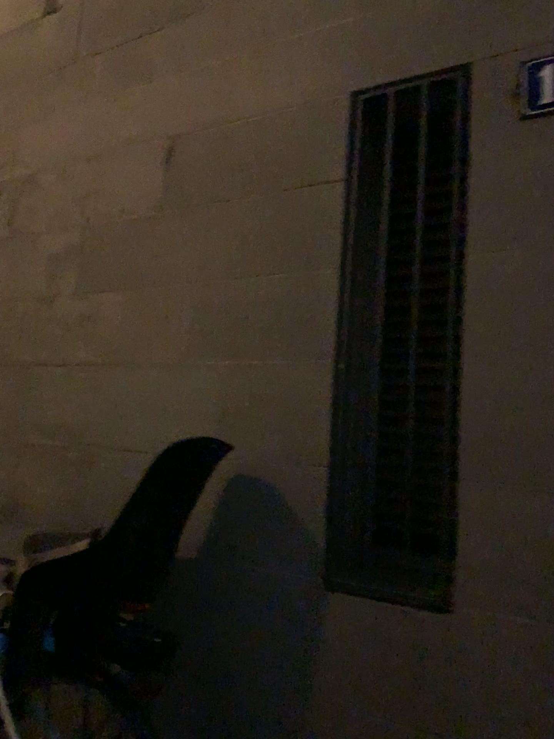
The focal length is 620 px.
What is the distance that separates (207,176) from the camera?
209 cm

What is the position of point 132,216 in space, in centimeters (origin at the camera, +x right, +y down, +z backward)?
(-52, -53, -224)

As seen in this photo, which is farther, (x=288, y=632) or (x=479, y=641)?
(x=288, y=632)

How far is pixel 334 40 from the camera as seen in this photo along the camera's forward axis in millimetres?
1888

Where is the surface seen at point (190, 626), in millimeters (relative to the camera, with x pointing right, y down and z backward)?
(-254, 787, -1835)

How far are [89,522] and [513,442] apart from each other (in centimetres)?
142

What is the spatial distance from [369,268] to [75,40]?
1659 millimetres

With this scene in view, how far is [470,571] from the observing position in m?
1.46

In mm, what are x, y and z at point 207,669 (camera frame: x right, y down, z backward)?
(-197, 890, -1783)

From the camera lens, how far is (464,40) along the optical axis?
168 centimetres

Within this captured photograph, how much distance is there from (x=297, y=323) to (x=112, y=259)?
2.75ft

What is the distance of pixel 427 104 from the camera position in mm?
1933

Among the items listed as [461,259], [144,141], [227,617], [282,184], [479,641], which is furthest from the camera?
[144,141]

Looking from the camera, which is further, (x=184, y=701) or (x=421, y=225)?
(x=421, y=225)

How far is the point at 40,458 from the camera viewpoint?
2.29 m

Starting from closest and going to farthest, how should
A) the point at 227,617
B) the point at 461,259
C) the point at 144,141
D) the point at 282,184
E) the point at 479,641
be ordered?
1. the point at 479,641
2. the point at 461,259
3. the point at 227,617
4. the point at 282,184
5. the point at 144,141

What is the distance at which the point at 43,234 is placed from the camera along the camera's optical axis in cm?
250

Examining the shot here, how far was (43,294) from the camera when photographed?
2441mm

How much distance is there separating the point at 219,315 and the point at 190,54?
984 millimetres

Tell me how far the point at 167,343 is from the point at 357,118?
928mm

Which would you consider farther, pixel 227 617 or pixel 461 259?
pixel 227 617

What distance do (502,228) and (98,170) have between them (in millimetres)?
1562

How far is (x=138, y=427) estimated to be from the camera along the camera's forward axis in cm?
208
